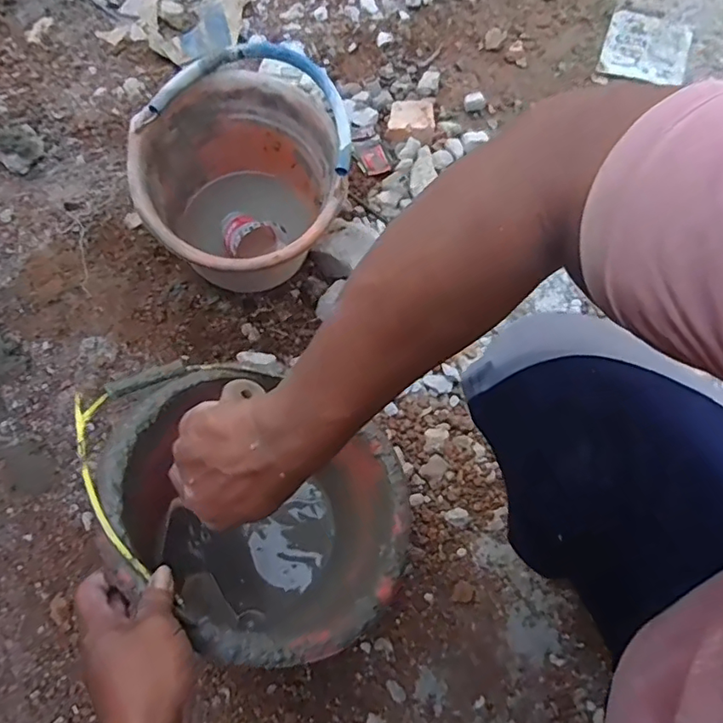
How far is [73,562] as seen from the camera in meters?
0.68

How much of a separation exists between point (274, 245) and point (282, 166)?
0.403ft

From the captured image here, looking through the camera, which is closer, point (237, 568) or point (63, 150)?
point (237, 568)

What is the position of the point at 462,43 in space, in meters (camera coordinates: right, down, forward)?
(0.200, -0.629, 1.086)

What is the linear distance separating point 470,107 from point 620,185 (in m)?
0.89

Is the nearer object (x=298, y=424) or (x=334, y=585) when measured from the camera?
(x=298, y=424)

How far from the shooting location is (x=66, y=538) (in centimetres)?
68.2

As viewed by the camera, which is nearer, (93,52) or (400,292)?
(400,292)

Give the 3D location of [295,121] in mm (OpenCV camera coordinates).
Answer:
(-91, -331, 755)

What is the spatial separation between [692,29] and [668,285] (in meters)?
1.20

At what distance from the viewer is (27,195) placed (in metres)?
0.90

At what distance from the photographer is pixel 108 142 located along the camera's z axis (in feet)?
3.10

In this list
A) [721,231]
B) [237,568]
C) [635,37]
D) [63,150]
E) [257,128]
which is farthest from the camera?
[635,37]

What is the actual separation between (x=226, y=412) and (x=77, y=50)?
1.06m

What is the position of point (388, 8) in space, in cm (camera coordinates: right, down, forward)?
(5.4, -70.8, 109.9)

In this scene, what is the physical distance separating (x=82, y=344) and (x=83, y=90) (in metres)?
0.56

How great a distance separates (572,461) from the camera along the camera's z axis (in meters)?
0.39

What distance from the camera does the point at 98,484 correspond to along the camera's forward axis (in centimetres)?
47.4

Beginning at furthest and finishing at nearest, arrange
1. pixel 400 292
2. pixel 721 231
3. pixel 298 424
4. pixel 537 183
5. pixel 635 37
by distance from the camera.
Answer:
1. pixel 635 37
2. pixel 298 424
3. pixel 400 292
4. pixel 537 183
5. pixel 721 231

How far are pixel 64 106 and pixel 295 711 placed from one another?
1.04 meters

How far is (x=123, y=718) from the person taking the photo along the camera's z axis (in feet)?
1.10

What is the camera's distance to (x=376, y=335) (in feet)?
1.03

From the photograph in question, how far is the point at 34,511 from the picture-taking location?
685 millimetres
